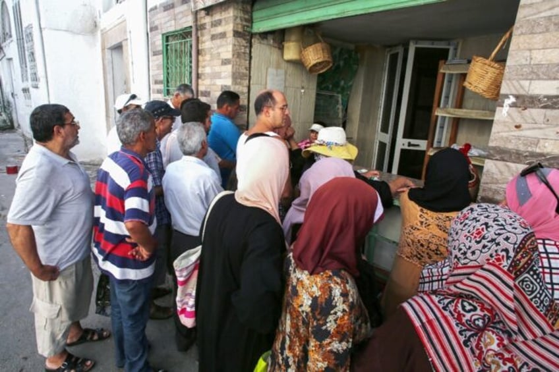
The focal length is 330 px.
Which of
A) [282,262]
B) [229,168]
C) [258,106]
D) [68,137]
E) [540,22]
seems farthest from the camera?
[229,168]

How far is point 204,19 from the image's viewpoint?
14.3ft

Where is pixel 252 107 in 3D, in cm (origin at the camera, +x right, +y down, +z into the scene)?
(-36, -102, 426)

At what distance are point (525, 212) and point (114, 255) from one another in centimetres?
227

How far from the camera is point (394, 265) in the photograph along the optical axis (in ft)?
7.60

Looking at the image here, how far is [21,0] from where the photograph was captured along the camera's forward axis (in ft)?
32.0

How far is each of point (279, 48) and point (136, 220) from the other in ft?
10.6

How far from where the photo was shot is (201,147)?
2441 millimetres

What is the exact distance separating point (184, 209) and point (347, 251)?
4.74ft

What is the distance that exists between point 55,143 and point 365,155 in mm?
4858

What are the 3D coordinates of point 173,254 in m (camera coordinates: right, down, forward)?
(-0.85, 0.55, 2.61)

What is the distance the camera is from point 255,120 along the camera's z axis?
172 inches

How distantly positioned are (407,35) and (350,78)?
1.23 meters

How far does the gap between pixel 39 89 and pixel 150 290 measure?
9259 mm

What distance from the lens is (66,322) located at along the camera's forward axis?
7.45ft

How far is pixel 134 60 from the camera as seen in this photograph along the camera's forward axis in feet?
20.6

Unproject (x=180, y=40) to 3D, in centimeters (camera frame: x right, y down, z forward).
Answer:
(-152, -223, 500)

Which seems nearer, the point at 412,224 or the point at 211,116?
the point at 412,224

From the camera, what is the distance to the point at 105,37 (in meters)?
8.39

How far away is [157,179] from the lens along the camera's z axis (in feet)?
9.03

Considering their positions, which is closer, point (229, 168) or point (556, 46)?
point (556, 46)

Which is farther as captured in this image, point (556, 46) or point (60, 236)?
point (60, 236)

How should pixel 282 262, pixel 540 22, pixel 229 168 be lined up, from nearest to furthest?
1. pixel 282 262
2. pixel 540 22
3. pixel 229 168
